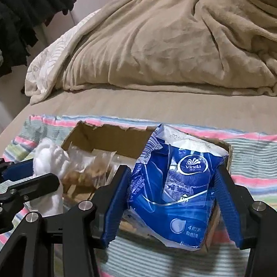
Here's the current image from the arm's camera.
> Okay, how far behind the Vinda tissue pack located at (180, 188) does the spot at (181, 0) sit?
about 37.9 cm
> Find the distance between the spot at (39, 125) and the camera.
about 48.4 cm
> When you look at this photo, can you tell me which of the two, the spot at (51, 236) or the spot at (32, 101), is positioned farther away from the camera that took it?
the spot at (32, 101)
> Depth check: which is nearer the camera, the spot at (181, 61) or the spot at (19, 83)?
the spot at (181, 61)
> So how far away from us is the spot at (250, 123) in this picture?
about 31.8 cm
